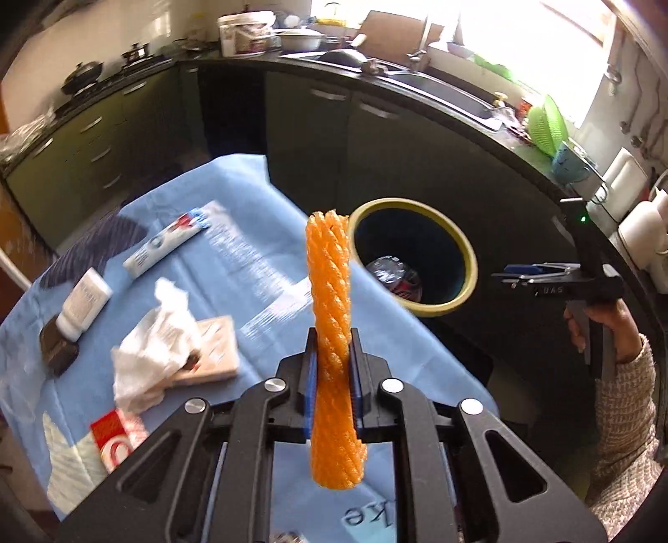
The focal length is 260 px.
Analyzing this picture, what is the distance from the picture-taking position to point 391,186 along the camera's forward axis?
0.758 meters

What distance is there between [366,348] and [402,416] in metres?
0.188

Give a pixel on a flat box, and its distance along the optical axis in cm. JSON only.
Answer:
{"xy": [218, 356], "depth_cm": 21.0}

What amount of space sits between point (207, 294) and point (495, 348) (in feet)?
3.501

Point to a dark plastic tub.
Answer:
[57,350]

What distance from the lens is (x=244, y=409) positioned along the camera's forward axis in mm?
65

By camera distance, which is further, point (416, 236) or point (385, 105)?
point (385, 105)

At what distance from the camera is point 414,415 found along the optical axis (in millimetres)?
63

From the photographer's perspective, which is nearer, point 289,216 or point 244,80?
point 289,216

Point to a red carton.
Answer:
(116, 438)

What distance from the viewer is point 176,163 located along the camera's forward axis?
148.3 centimetres

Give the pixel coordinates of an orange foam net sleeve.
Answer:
[330,293]

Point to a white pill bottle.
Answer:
[83,302]

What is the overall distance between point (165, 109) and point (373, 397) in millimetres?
1833

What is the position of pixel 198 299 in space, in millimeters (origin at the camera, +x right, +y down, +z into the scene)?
(-146, 28, 255)

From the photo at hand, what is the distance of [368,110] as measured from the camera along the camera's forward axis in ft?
1.966

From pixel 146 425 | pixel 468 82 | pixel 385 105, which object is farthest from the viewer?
pixel 468 82

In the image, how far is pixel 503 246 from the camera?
0.606 meters

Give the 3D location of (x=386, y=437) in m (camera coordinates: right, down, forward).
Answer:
(0.017, 0.051, 0.067)

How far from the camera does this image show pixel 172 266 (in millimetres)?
271

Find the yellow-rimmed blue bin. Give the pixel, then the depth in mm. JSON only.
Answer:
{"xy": [470, 258], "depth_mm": 399}

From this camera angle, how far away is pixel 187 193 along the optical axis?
31.9 centimetres

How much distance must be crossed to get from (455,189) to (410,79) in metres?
0.529
